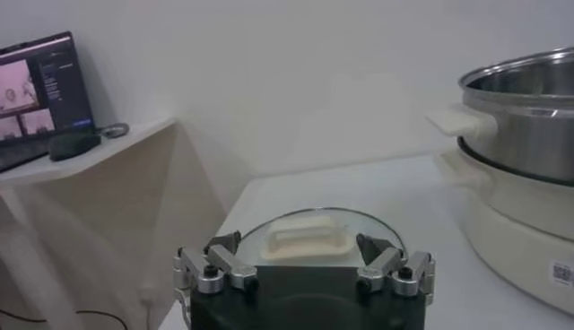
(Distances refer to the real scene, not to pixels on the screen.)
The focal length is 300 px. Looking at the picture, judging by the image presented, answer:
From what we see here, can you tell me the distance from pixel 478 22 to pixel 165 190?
2.987ft

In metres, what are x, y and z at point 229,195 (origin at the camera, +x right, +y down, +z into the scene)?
(-0.174, 0.087, 0.866)

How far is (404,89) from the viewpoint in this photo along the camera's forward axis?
2.222 ft

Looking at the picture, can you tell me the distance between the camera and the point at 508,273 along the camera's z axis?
1.035 ft

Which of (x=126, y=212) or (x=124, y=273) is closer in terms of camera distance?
(x=126, y=212)

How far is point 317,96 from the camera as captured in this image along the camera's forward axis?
2.354 feet

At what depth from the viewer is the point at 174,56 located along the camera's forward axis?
0.75 m

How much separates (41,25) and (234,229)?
30.84 inches

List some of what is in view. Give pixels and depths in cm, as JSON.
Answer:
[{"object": "lid", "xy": [305, 235], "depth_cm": 42.7}]

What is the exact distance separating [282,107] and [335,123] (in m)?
0.14

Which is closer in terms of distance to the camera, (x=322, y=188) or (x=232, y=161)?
(x=322, y=188)

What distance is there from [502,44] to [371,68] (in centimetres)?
27.1

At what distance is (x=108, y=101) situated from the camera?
833 millimetres

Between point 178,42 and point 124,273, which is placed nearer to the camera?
point 178,42

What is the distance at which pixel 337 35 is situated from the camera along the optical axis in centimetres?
66.5

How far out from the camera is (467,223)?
386mm

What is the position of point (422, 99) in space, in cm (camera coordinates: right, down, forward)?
(31.0, -15.3, 67.7)

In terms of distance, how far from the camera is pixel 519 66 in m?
0.38
